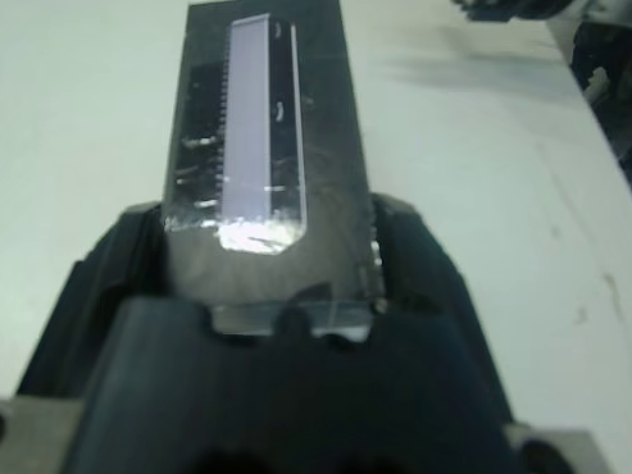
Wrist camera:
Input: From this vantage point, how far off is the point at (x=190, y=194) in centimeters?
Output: 10.3
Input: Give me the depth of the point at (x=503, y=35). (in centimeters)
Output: 30.8
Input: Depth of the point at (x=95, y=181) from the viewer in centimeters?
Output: 17.7
